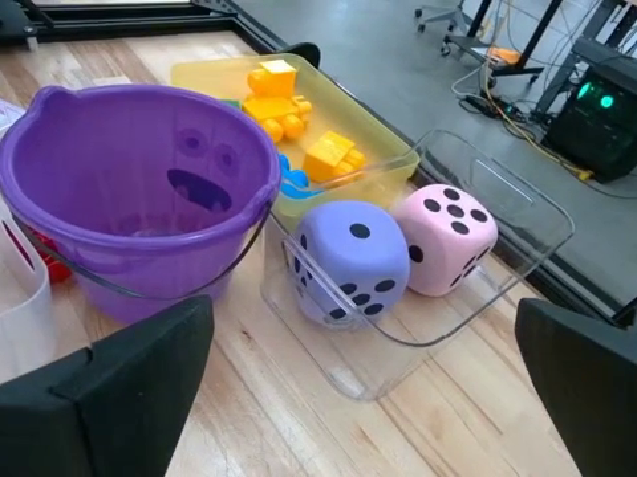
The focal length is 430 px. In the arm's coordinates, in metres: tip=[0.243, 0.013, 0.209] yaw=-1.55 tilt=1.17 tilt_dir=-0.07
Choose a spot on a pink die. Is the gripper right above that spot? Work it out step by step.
Pink die: pixel (449, 225)
Going straight down, the gripper lands: below the picture
Offset right in the picture ~ 0.130 m
Offset up in the picture ~ 0.214 m
Picture right, in the arm's axes = (cos(yaw), sin(yaw)) = (cos(-1.55), sin(-1.55)) = (0.021, -1.000)
Picture up, in the arm's axes = (-sin(yaw), cos(yaw)) = (1.000, 0.021)
Move = offset right * picture right + offset up * picture up = 0.130 * (0.021, -1.000) + 0.214 * (1.000, 0.021) = (0.217, -0.126) m
Goal = tip + move = (0.243, 0.013) + (0.217, -0.126) = (0.460, -0.113) m
Length of the move = sqrt(0.217**2 + (-0.126)**2) = 0.251 m
Lined up (within 0.02 m)? 0.251 >= 0.02, so no
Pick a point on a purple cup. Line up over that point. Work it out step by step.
Purple cup: pixel (138, 166)
Going straight down, the gripper lands: below the picture
Offset right in the picture ~ -0.136 m
Offset up in the picture ~ 0.230 m
Picture right, in the arm's axes = (cos(yaw), sin(yaw)) = (cos(-1.55), sin(-1.55)) = (0.021, -1.000)
Picture up, in the arm's axes = (-sin(yaw), cos(yaw)) = (1.000, 0.021)
Move = offset right * picture right + offset up * picture up = -0.136 * (0.021, -1.000) + 0.230 * (1.000, 0.021) = (0.227, 0.141) m
Goal = tip + move = (0.243, 0.013) + (0.227, 0.141) = (0.470, 0.154) m
Length of the move = sqrt(0.227**2 + 0.141**2) = 0.267 m
Lined up already (within 0.02 m)? 0.267 >= 0.02, so no
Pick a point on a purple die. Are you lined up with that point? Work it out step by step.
Purple die: pixel (348, 233)
Going straight down, the gripper lands: below the picture
Offset right in the picture ~ 0.037 m
Offset up in the picture ~ 0.181 m
Picture right, in the arm's axes = (cos(yaw), sin(yaw)) = (cos(-1.55), sin(-1.55)) = (0.021, -1.000)
Picture up, in the arm's axes = (-sin(yaw), cos(yaw)) = (1.000, 0.021)
Move = offset right * picture right + offset up * picture up = 0.037 * (0.021, -1.000) + 0.181 * (1.000, 0.021) = (0.182, -0.033) m
Goal = tip + move = (0.243, 0.013) + (0.182, -0.033) = (0.425, -0.020) m
Length of the move = sqrt(0.182**2 + (-0.033)**2) = 0.185 m
Lined up (within 0.02 m)? 0.185 >= 0.02, so no
